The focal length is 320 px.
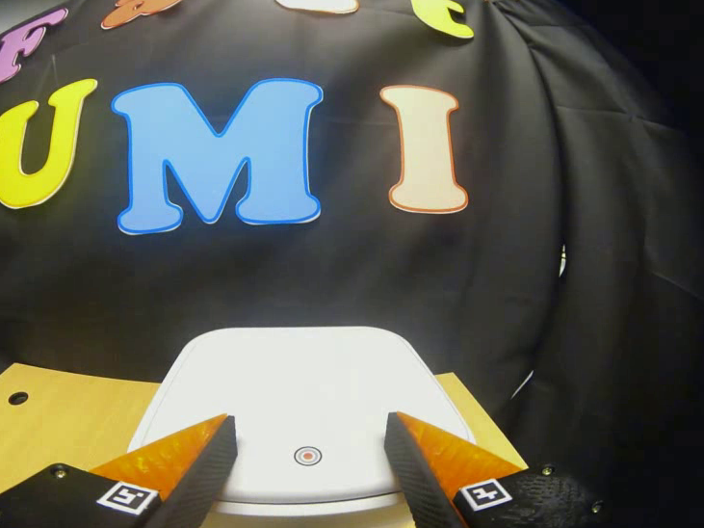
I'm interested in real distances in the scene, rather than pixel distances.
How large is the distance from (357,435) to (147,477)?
12.0 cm

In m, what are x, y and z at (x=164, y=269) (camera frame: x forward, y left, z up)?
(0.448, 0.314, -0.004)

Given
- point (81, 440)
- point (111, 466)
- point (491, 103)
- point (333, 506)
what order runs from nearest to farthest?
1. point (111, 466)
2. point (333, 506)
3. point (81, 440)
4. point (491, 103)

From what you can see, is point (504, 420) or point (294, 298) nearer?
point (294, 298)

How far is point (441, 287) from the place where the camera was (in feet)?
1.93

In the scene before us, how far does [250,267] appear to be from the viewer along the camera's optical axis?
488 millimetres

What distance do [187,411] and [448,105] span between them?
646 mm

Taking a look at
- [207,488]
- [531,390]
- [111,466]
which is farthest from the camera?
[531,390]

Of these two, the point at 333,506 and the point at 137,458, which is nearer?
the point at 137,458

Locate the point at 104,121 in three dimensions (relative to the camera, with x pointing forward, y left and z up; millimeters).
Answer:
(348, 416, 307)

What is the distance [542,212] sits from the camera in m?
0.59

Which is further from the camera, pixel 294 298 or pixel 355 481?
pixel 294 298

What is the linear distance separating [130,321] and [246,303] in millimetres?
232

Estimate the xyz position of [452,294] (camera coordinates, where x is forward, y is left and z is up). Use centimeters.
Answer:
(59.8, -20.5, -6.6)

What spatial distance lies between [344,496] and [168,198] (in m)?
0.50

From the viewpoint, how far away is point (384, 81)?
0.46m

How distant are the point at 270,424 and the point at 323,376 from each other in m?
0.06

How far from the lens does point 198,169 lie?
0.42 metres

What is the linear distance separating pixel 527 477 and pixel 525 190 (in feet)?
2.15

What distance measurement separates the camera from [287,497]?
104 mm

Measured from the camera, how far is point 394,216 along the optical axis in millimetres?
529

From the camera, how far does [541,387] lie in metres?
0.64

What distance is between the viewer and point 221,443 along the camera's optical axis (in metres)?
0.11
